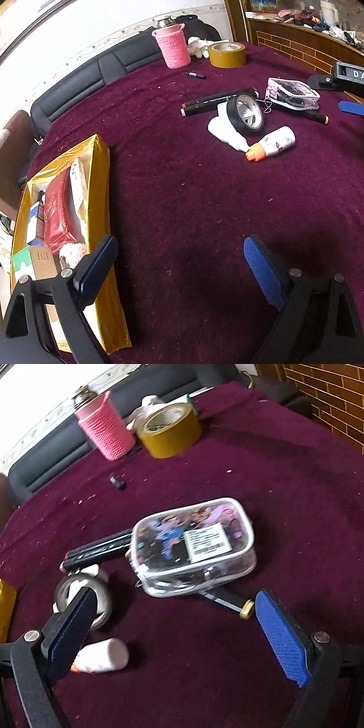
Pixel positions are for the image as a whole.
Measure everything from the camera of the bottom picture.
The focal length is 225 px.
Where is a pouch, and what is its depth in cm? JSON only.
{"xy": [193, 546], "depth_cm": 17.1}
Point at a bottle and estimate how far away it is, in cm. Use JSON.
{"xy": [103, 657], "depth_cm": 15.2}
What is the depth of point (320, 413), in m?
0.778
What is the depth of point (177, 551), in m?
0.171
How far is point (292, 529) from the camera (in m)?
0.181
